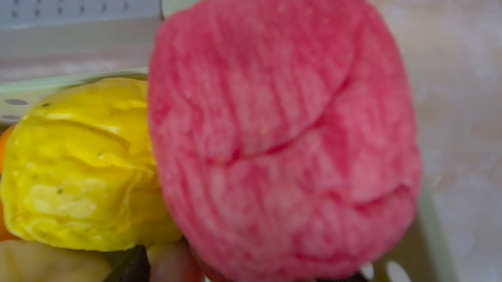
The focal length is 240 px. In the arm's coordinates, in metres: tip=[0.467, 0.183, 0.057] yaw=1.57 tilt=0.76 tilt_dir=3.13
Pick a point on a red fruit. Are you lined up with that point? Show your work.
Red fruit: pixel (177, 279)
Spot straight below the gripper: (228, 235)
Error right in the image ≈ -0.019 m
Error up in the image ≈ -0.007 m
Image right, in the arm's axes = (cos(yaw), sin(yaw)) = (cos(1.57), sin(1.57)) = (0.001, 1.000)
Image up, in the arm's axes = (-sin(yaw), cos(yaw)) = (-1.000, 0.001)
Move = error right * image right + error up * image up = -0.019 * (0.001, 1.000) + (-0.007) * (-1.000, 0.001) = (0.007, -0.019) m
Goal = tip + move = (0.467, 0.183) + (0.007, -0.019) = (0.474, 0.164) m
Length of the move = sqrt(0.007^2 + (-0.019)^2) = 0.02025 m
Lined up (within 0.02 m)? 0.02025 >= 0.02, so no
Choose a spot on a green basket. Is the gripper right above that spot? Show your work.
Green basket: pixel (81, 20)
Spot straight below the gripper: (228, 235)
Error right in the image ≈ -0.047 m
Error up in the image ≈ 0.071 m
Image right, in the arm's axes = (cos(yaw), sin(yaw)) = (cos(1.57), sin(1.57)) = (0.001, 1.000)
Image up, in the arm's axes = (-sin(yaw), cos(yaw)) = (-1.000, 0.001)
Move = error right * image right + error up * image up = -0.047 * (0.001, 1.000) + 0.071 * (-1.000, 0.001) = (-0.071, -0.047) m
Goal = tip + move = (0.467, 0.183) + (-0.071, -0.047) = (0.396, 0.136) m
Length of the move = sqrt((-0.071)^2 + (-0.047)^2) = 0.085 m
Lined up (within 0.02 m)? 0.085 >= 0.02, so no
